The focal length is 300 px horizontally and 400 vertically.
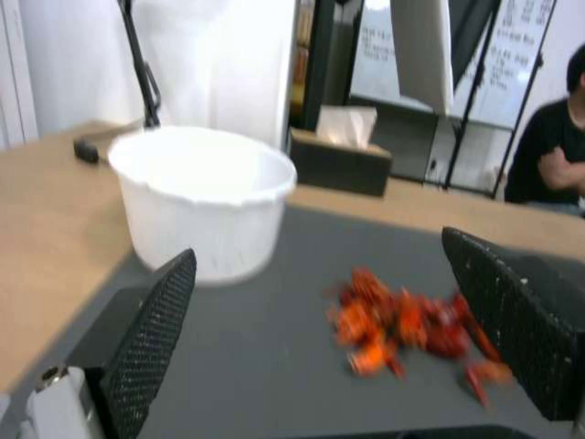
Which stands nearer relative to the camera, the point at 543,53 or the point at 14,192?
the point at 14,192

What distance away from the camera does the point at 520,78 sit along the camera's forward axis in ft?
8.349

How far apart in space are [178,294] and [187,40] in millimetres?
798

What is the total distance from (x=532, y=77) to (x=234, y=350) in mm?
3282

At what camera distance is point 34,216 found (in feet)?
1.358

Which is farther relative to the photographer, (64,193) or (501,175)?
(501,175)

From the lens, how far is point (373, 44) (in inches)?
92.18

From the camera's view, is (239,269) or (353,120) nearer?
(239,269)

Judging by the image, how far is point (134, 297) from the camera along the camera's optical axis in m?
0.084

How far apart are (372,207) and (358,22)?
2068 mm

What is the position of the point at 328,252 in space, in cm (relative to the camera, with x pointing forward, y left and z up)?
(45.3, -5.6, -3.6)

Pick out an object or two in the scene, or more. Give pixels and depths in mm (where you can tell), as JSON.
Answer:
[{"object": "shrimp", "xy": [414, 322], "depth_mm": 326}, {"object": "container", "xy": [201, 196]}]

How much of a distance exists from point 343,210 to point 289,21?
40.8 cm

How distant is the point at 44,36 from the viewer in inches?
30.64

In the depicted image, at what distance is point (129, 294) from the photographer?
0.281ft

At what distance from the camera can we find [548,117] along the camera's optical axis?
1758 millimetres

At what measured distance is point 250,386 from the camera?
0.256 metres

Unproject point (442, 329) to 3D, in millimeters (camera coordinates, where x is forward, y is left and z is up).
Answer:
(335, -170, -92)
